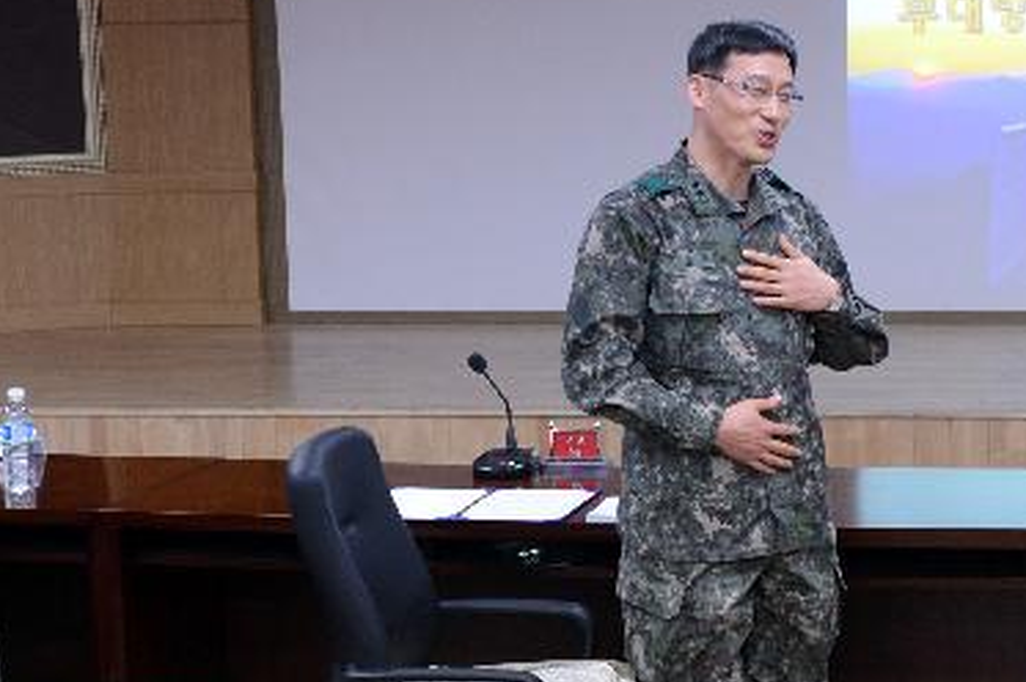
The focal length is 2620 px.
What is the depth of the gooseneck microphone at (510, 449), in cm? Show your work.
Opposite edges: (479, 350), (486, 483)
Actual span across the view: about 26.0 cm
Span in pixels = sqrt((486 - 479)^2 + (483 - 350)^2) = 133 px
Distance from the camera = focal length * actual span / span in pixels = 2620 * 26.0 / 133 = 512.2 cm
